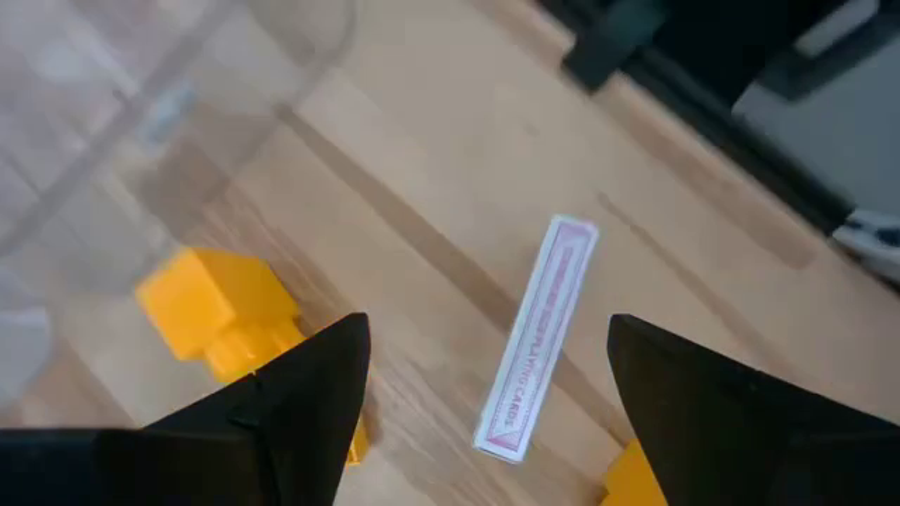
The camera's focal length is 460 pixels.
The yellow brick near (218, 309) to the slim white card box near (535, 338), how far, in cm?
approx. 15 centimetres
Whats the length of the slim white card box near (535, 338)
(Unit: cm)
approx. 13 centimetres
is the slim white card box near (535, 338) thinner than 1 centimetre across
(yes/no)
no
